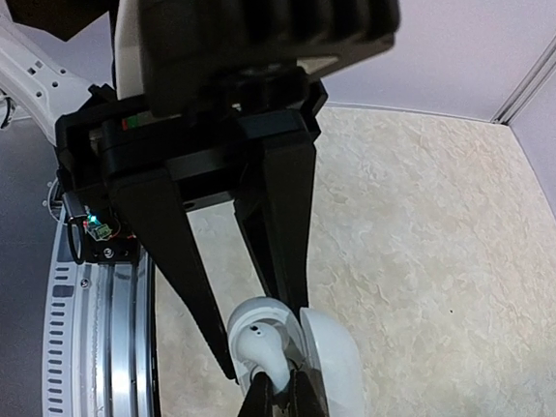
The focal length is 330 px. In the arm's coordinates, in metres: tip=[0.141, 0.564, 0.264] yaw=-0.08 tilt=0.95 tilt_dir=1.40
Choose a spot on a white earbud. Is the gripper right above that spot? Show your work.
White earbud: at (258, 342)
Spot straight below the gripper: (280, 385)
Error right in the image ≈ -0.007 m
Error up in the image ≈ 0.012 m
Image right, in the arm's axes = (cos(yaw), sin(yaw)) = (cos(-0.08), sin(-0.08)) = (0.997, -0.080)
Image up, in the arm's axes = (-sin(yaw), cos(yaw)) = (0.080, 0.997)
Move = error right × image right + error up × image up = -0.007 × (0.997, -0.080) + 0.012 × (0.080, 0.997) = (-0.006, 0.013) m
Goal = tip + move = (0.141, 0.564) + (-0.006, 0.013) = (0.135, 0.577) m
Distance to move = √((-0.006)² + 0.013²) = 0.014 m
Lined up (within 0.02 m)? 0.014 < 0.02, so yes
